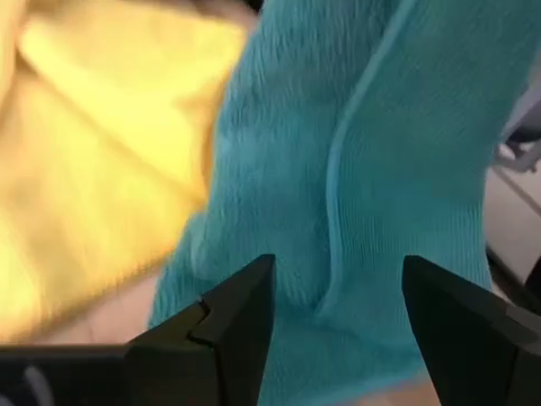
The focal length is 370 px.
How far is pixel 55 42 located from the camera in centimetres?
20.4

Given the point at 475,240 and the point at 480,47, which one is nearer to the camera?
the point at 480,47

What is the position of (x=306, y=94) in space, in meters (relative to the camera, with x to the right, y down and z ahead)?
(0.013, -0.038, 0.128)

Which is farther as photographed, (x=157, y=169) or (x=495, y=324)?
(x=157, y=169)

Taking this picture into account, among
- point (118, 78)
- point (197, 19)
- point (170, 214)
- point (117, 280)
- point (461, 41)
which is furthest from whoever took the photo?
point (197, 19)

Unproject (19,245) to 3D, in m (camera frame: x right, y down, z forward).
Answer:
(-0.090, 0.015, 0.141)

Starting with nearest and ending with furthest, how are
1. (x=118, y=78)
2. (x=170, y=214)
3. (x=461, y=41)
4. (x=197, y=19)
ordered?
(x=461, y=41)
(x=170, y=214)
(x=118, y=78)
(x=197, y=19)

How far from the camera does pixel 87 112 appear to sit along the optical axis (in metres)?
0.187

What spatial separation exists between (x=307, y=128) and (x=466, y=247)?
84 mm

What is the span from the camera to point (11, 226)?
0.145 metres

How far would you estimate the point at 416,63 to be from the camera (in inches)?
4.63

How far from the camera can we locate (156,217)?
16.2 cm

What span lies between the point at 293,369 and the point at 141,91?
5.82 inches

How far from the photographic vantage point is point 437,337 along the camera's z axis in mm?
79

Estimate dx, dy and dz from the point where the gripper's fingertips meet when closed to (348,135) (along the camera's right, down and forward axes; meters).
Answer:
(0.007, -0.045, 0.023)

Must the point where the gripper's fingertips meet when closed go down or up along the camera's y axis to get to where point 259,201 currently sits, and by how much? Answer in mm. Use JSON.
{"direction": "up", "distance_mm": 21}

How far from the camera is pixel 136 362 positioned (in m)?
0.037

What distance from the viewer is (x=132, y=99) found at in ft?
0.605

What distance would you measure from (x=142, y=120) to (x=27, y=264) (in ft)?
0.259

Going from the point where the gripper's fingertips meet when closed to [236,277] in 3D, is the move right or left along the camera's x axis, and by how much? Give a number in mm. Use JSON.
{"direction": "left", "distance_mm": 29}

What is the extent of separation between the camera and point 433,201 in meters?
0.142

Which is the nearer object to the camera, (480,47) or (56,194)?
(480,47)

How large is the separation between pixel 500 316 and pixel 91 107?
0.190 metres

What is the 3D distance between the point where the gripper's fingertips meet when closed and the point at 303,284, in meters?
0.037

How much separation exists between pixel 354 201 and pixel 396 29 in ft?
0.198

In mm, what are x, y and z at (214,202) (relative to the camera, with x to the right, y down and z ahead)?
(-20, 0, 138)

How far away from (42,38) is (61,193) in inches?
3.89
